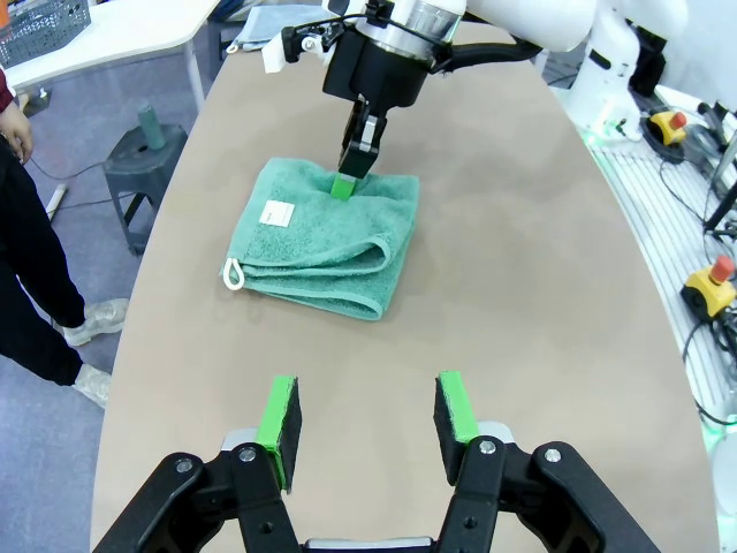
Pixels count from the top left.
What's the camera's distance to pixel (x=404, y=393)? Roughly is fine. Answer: 35 cm.
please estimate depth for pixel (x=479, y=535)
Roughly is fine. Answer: 7 cm.
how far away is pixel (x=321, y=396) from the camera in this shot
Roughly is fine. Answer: 35 cm.
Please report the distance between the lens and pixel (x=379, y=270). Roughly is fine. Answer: 39 cm.
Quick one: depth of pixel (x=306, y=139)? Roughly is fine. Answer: 54 cm.
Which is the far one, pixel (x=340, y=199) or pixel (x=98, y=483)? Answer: Pixel (x=340, y=199).
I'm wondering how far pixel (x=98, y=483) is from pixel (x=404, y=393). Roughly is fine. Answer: 29 cm.
